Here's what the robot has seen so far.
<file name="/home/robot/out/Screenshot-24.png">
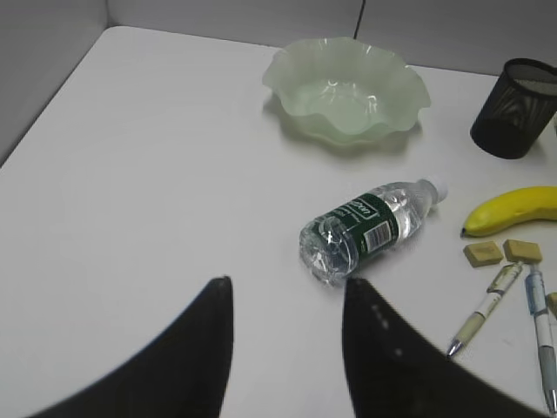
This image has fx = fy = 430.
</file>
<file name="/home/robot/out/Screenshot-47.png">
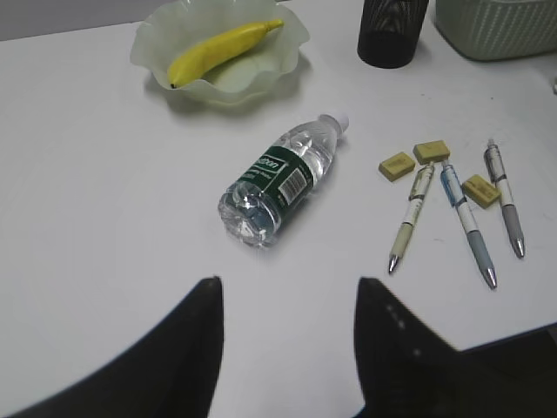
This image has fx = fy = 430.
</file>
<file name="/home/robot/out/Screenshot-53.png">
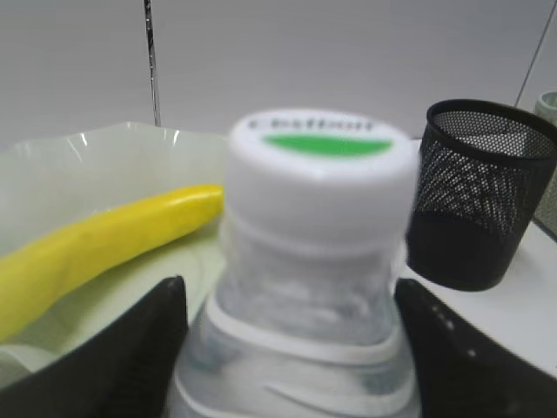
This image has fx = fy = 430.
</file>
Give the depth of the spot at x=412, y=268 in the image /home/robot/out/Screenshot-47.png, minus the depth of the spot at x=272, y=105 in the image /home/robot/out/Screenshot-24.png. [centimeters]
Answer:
-20.5 centimetres
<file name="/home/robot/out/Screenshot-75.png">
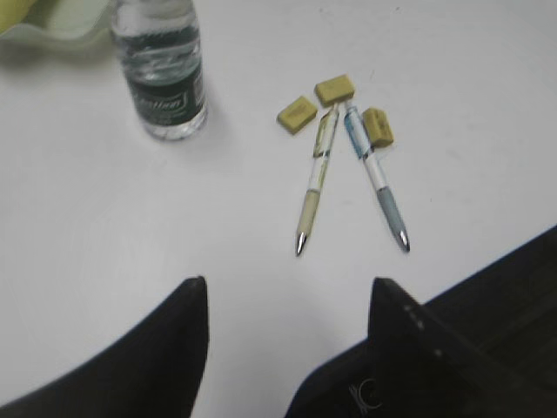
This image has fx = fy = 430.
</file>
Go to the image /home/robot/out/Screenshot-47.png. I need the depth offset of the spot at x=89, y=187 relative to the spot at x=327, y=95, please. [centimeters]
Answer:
-9.0 centimetres
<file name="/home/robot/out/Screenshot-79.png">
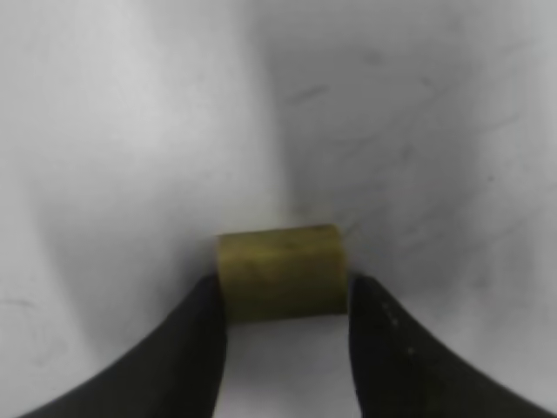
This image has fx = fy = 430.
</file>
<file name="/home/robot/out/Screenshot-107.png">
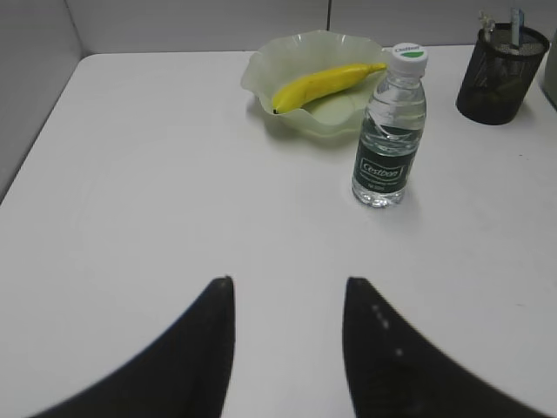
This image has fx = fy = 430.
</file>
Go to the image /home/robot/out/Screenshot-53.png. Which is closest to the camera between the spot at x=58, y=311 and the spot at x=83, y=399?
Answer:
the spot at x=83, y=399
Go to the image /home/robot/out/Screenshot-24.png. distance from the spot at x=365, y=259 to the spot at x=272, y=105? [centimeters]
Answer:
28.3 centimetres
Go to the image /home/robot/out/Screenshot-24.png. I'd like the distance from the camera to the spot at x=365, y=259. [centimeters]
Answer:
39.1 centimetres
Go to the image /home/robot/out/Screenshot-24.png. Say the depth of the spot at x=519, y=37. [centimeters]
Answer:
66.4 centimetres
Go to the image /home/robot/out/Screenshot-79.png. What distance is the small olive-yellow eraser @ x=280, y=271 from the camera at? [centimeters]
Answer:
10.9 centimetres
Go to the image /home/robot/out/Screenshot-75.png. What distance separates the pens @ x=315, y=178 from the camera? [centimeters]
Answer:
36.2 centimetres
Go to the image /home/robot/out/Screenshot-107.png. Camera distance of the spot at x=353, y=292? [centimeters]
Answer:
10.7 centimetres
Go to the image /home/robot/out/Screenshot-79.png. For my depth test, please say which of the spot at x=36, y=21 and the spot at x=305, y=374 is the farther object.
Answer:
the spot at x=305, y=374
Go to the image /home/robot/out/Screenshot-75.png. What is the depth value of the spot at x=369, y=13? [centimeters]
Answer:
45.2 centimetres
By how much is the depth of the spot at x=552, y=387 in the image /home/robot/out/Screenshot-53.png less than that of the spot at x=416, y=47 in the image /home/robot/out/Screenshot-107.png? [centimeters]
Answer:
29.9 centimetres
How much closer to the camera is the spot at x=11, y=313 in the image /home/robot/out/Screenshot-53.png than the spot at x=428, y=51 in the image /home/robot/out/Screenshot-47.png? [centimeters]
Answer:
40.1 centimetres
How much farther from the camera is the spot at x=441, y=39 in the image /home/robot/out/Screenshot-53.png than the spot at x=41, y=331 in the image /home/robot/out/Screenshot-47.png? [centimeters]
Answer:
6.2 centimetres
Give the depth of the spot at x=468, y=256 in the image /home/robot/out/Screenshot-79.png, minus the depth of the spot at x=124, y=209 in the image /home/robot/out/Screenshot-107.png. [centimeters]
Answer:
-34.5 centimetres
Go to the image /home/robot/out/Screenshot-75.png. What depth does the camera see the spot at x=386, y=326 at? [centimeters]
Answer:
10.3 centimetres
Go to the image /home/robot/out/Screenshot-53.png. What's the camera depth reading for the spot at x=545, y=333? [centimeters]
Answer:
25.6 centimetres
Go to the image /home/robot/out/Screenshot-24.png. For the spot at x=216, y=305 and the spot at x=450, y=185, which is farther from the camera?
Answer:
the spot at x=450, y=185
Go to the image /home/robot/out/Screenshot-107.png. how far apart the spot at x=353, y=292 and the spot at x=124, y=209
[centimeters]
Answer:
40.5 centimetres
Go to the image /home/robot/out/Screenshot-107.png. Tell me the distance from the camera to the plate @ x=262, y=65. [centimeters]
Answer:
59.6 centimetres
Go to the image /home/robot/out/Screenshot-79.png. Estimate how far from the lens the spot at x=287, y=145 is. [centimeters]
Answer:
10.7 centimetres
